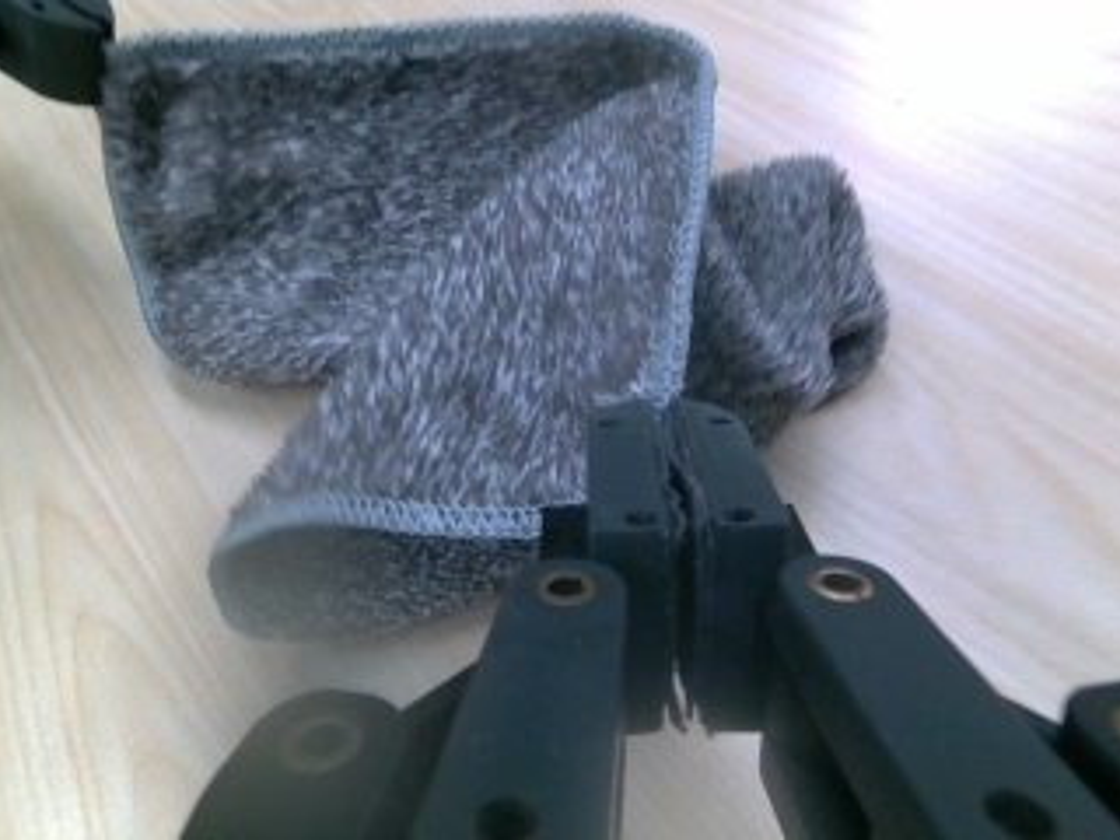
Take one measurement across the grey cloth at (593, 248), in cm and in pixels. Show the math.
Real size ≈ 18.3 cm
Edges: (171, 357), (846, 184)
Size in the image = sqrt((846 - 171)^2 + (357 - 184)^2) = 697 px
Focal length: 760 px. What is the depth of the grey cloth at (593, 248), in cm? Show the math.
Depth = focal length * real size / size in the image = 760 * 18.3 / 697 = 20.0 cm
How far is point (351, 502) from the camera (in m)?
0.125
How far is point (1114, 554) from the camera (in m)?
0.155
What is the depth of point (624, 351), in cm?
15.1
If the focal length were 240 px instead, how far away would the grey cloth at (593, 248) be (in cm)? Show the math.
Depth = focal length * real size / size in the image = 240 * 18.3 / 697 = 6.3 cm
